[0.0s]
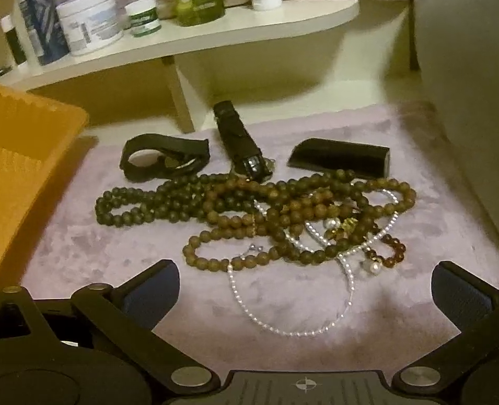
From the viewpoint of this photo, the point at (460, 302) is 10 centimeters away.
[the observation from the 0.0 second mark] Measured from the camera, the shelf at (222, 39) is 31 centimeters away.
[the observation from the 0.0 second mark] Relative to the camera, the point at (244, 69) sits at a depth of 42 centimeters.
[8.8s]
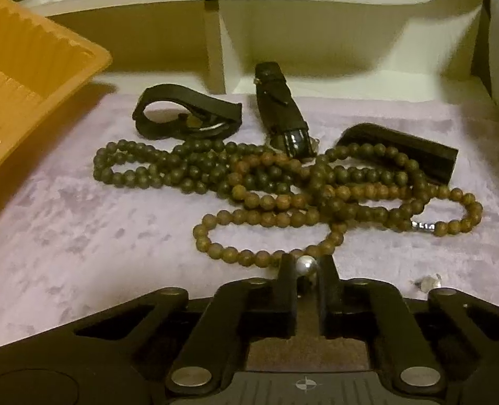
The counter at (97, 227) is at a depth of 21 centimeters.
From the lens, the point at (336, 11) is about 33 centimeters away.
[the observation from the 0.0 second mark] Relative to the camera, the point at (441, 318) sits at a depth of 18 centimeters.
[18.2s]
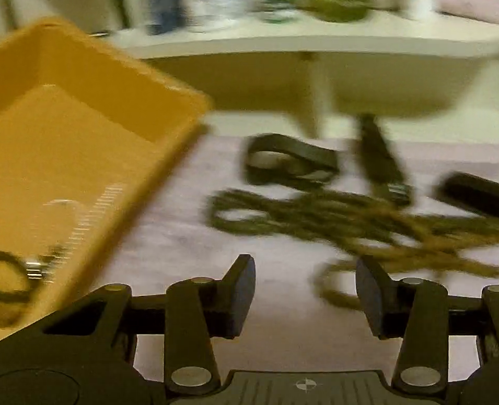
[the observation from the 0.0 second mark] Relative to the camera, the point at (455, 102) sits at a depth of 25 centimeters.
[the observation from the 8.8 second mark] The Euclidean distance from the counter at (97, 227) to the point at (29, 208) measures 6 centimeters.
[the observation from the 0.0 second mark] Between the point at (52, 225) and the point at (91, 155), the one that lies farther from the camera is the point at (91, 155).
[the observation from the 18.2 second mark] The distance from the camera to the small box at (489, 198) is 22 centimeters.
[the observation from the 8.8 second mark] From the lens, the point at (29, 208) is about 23 centimeters away.
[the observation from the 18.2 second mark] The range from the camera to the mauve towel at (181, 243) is 27 centimeters.
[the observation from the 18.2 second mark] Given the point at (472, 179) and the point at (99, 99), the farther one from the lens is the point at (99, 99).
